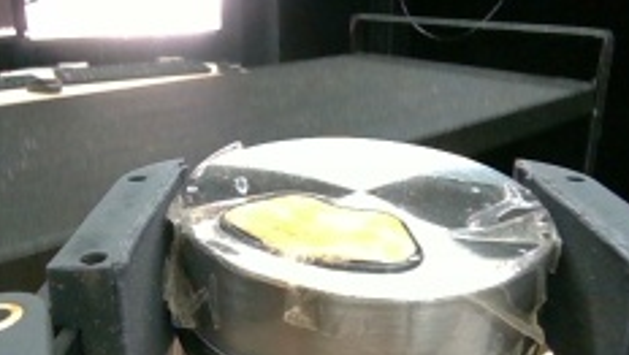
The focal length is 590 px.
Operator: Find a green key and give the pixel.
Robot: The camera can't see the green key from here.
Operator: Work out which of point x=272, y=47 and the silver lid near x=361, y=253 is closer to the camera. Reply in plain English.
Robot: Should be the silver lid near x=361, y=253.
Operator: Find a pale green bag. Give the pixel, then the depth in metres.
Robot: This image doesn't seem to have a pale green bag in it.
